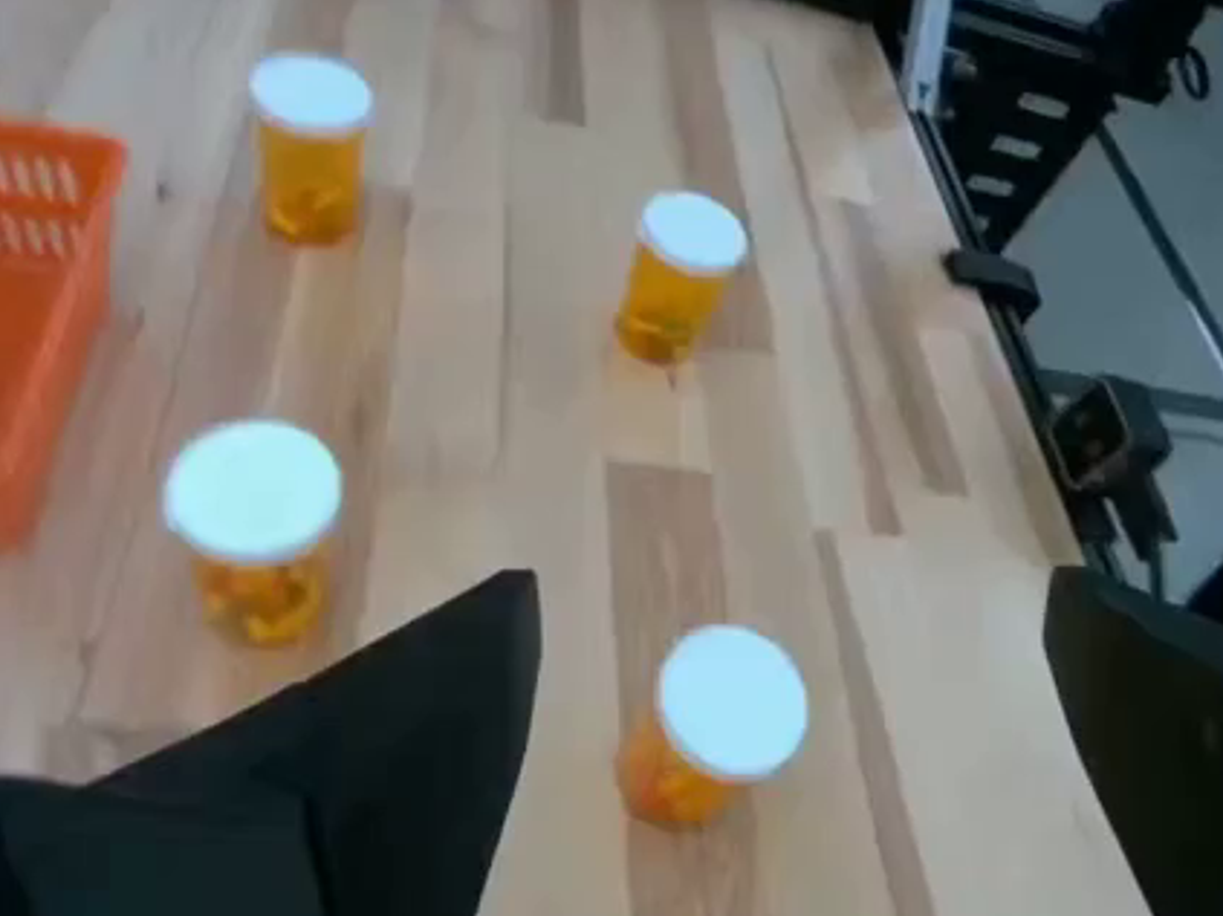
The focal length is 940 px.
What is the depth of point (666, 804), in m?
0.295
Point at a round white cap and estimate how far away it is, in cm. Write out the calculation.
Position in the image: (695, 235)
Opposite edges: (643, 208), (742, 257)
Size in the image = √((742 − 643)² + (257 − 208)²) = 110 px
Real size ≈ 4.6 cm
Distance = focal length × real size / size in the image = 940 × 4.6 / 110 = 39.3 cm
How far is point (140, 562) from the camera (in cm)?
30.2
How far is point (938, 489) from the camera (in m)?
0.443
